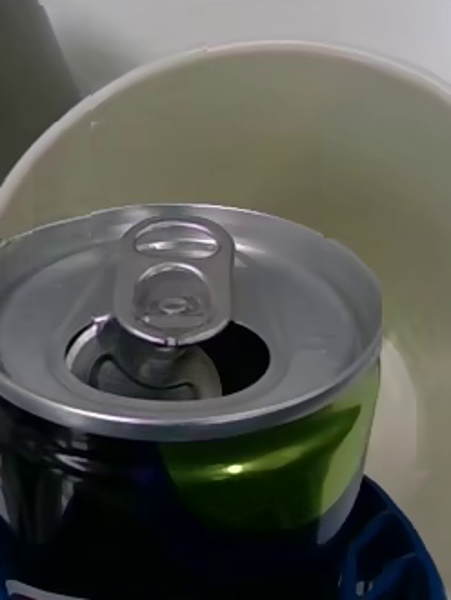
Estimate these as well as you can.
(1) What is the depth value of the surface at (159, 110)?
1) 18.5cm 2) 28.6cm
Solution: 2
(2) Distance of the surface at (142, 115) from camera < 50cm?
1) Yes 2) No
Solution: 1
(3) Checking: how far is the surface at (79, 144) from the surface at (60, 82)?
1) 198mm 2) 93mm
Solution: 1
